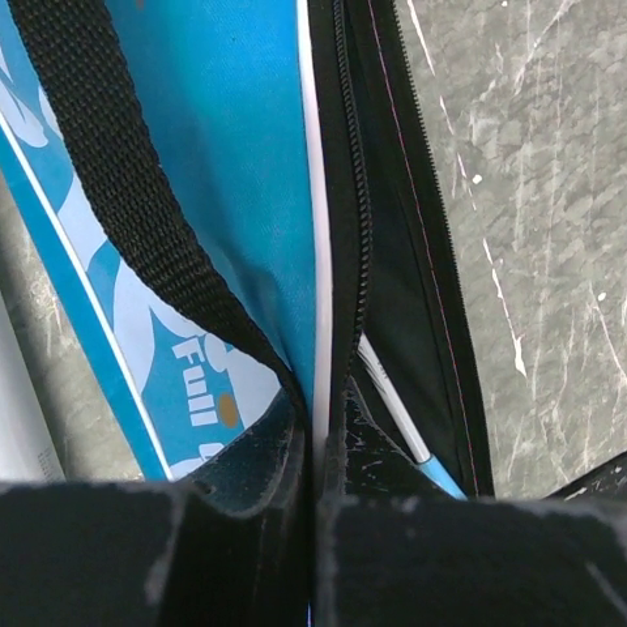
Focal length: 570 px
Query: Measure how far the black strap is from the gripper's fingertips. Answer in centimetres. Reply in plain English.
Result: Measured from the fingertips, the black strap is 9.9 centimetres away.
